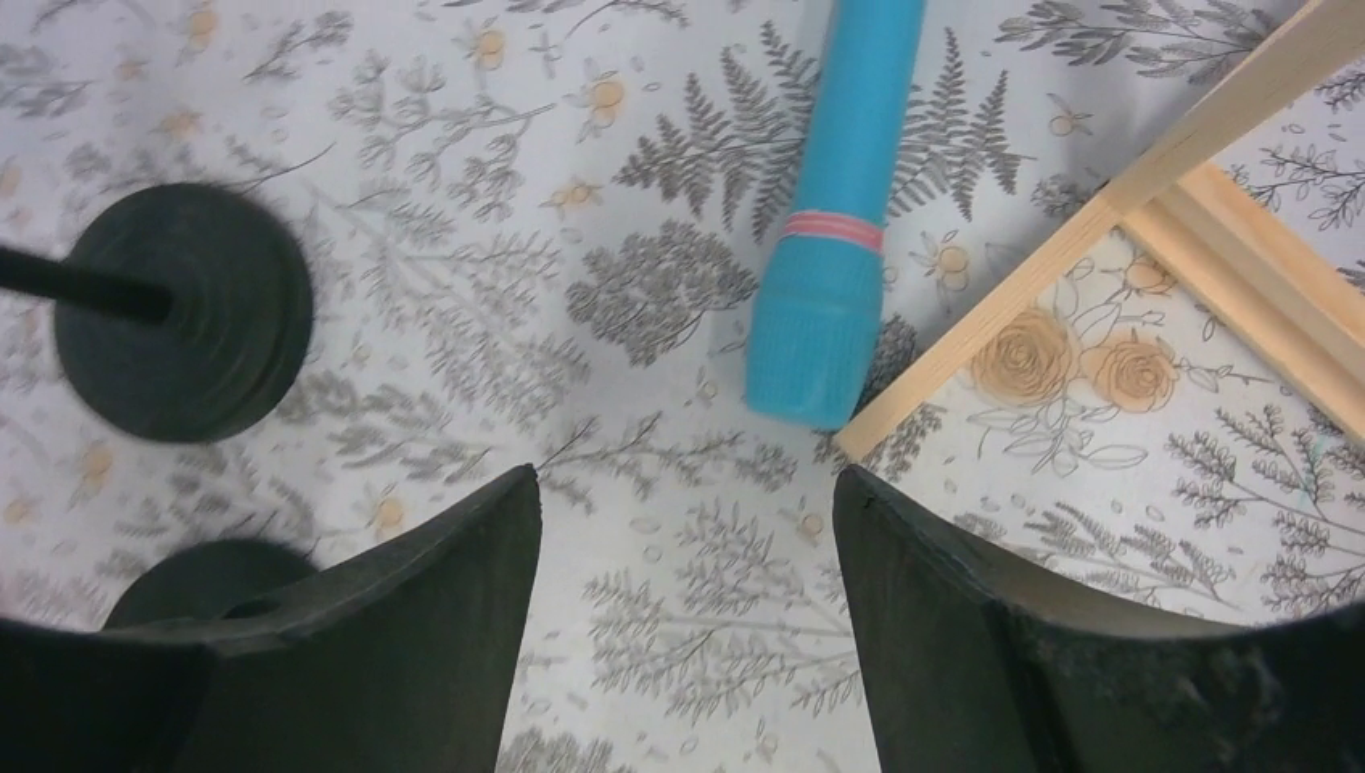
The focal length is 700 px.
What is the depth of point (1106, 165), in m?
0.26
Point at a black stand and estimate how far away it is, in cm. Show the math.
Location: (177, 289)
Opposite edges: (62, 364), (305, 264)
Apparent span = sqrt((305 - 62)^2 + (364 - 264)^2) = 263 px
True span ≈ 11.2 cm
Depth = focal length * true span / apparent span = 700 * 11.2 / 263 = 29.8 cm
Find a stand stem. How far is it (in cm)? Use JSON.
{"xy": [129, 298], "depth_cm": 26.3}
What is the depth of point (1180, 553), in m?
0.25
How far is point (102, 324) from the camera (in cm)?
28.5
